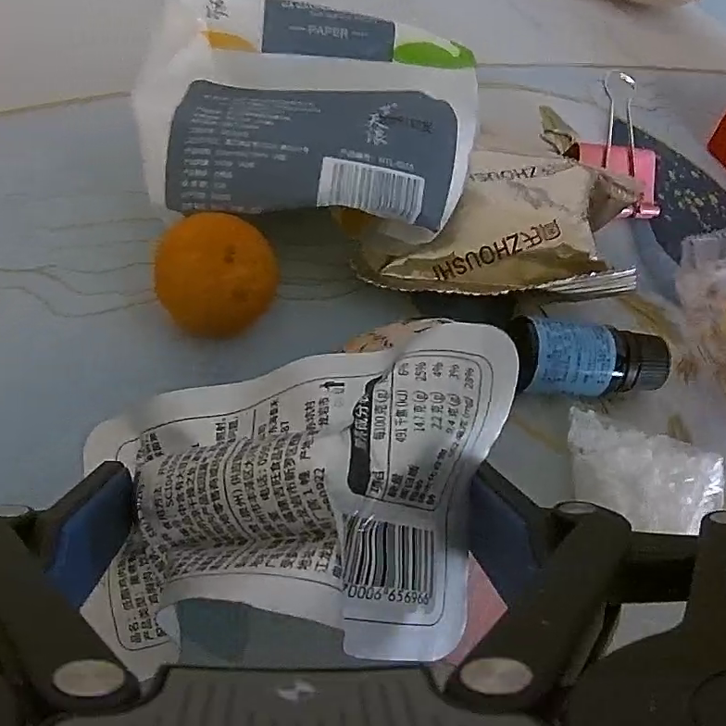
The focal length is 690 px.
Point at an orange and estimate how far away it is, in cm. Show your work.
Position in the image: (216, 272)
Edges: (153, 275), (280, 275)
Size in the image = 280 - 153 = 127 px
True size ≈ 3.7 cm
Depth = focal length × true size / size in the image = 690 × 3.7 / 127 = 20.1 cm
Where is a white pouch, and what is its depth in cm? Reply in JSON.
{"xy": [302, 479], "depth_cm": 12.0}
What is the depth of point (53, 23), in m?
0.314
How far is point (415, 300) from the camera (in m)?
0.238
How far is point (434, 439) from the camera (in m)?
0.121
